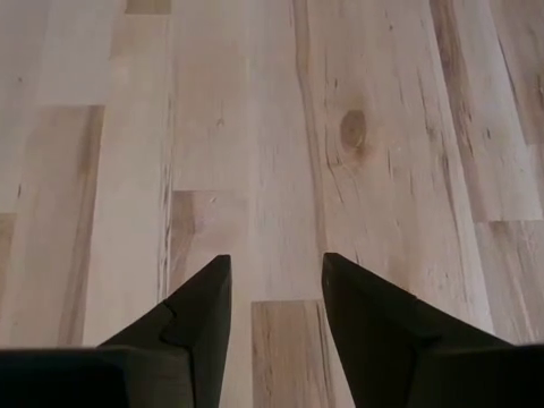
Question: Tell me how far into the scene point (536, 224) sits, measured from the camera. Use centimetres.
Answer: It's roughly 23 cm from the lens.

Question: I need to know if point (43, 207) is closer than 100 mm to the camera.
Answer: no

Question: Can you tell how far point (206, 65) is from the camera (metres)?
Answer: It's 0.24 m away.

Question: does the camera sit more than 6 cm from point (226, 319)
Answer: yes

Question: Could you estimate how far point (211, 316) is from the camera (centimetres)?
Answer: Estimated at 7 cm.

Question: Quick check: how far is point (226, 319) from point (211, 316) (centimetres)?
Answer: I'd say 2 cm.

